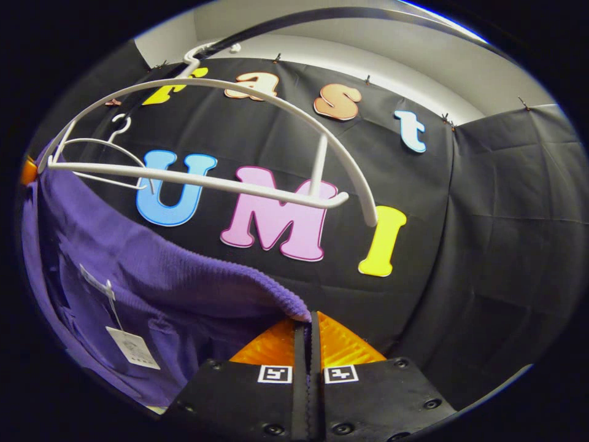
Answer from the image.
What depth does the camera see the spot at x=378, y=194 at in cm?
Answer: 67.4 centimetres.
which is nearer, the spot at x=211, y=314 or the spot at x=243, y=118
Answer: The spot at x=211, y=314.
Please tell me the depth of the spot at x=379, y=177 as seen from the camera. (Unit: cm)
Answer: 67.6 centimetres.
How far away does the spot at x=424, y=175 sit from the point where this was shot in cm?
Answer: 71.0 centimetres.
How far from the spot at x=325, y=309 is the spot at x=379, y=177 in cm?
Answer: 59.0 centimetres.
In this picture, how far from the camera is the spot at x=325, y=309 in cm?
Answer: 64.0 centimetres.
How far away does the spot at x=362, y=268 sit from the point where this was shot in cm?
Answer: 66.1 centimetres.
